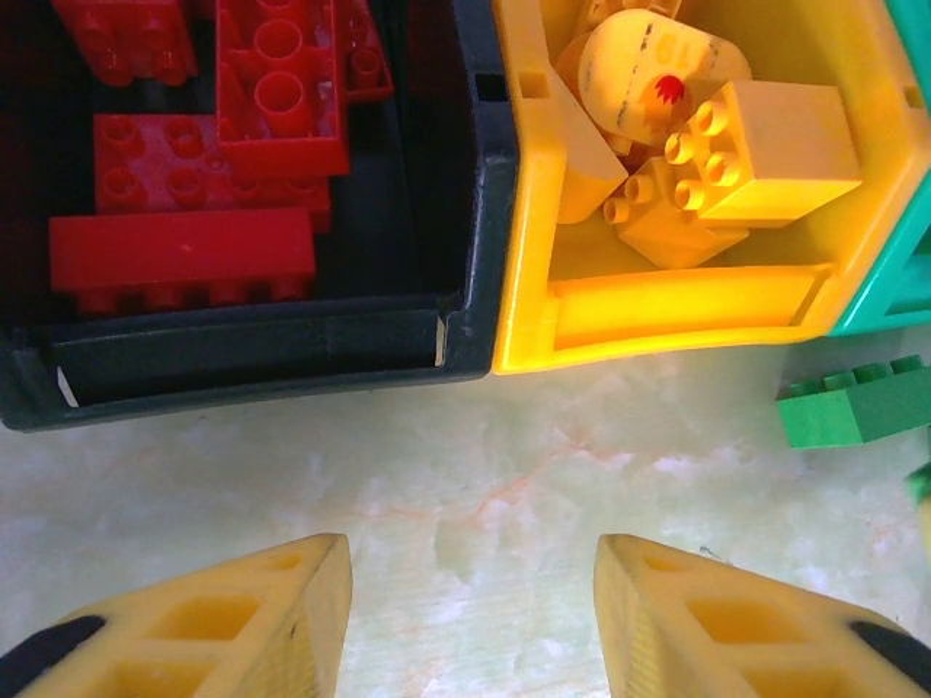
> Is the arm lined up on the black bin located at [402, 311], give or take 1 cm?
no
> Gripper needs to go left or right to reach the green lego? Answer in a sentence.
Horizontally, the green lego is offset from the gripper to the right.
> Forward distance along the gripper's pointing direction, fingertips to the orange-yellow bin located at [584, 298]? A rough figure will do. Answer in a sentence.
The axial distance from the jaws to the orange-yellow bin located at [584, 298] is 8 cm.
> Tell me whether the jaws would still fall short of the green lego once pushed 4 cm along their axis.
yes
